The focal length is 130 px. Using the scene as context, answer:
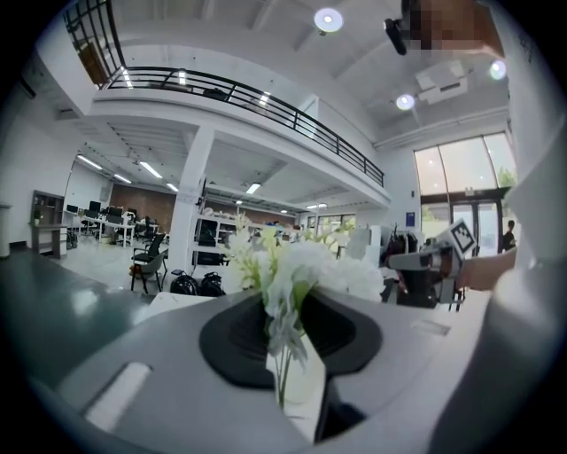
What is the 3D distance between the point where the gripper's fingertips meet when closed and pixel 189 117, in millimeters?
2340

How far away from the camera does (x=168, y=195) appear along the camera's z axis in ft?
15.76

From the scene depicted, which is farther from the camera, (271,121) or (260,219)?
(260,219)

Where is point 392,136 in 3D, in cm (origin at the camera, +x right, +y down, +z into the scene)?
(400.2, -324.8, 370.1)

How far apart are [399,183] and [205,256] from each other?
5937 mm

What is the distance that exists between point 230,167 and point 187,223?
2.26 meters

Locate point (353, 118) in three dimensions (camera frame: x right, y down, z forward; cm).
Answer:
(226.9, -348.6, 347.2)

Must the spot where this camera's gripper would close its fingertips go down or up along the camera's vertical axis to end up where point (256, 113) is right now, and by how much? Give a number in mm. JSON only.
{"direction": "up", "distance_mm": 2067}

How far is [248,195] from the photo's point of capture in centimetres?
195.3

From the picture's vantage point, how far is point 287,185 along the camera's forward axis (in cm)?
432.5

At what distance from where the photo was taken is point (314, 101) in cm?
311.8

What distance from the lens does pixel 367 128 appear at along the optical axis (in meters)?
3.80

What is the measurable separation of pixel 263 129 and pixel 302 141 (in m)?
0.70

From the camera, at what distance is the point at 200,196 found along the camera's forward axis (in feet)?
4.89

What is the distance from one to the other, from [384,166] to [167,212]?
9.16m

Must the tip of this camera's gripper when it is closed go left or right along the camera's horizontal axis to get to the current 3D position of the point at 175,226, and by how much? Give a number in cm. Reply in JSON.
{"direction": "left", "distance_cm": 133.1}

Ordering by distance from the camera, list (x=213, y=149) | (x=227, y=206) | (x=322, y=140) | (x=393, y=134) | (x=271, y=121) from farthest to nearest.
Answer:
(x=227, y=206), (x=393, y=134), (x=322, y=140), (x=213, y=149), (x=271, y=121)

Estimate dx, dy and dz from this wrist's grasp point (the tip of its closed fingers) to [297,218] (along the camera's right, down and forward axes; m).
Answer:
(0.504, -0.259, 5.687)

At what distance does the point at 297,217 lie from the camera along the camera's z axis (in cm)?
575.7

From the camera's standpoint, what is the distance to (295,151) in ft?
6.97

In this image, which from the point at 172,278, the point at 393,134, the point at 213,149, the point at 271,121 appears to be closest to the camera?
the point at 172,278

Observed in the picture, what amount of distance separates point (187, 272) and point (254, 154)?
244.0 centimetres

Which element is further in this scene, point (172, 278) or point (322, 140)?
point (322, 140)

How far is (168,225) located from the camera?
15.864 feet

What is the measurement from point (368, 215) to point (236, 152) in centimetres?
483.1

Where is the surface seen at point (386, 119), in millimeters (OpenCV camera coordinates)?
(3848, -3963, 3566)

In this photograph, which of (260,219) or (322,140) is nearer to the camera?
(322,140)
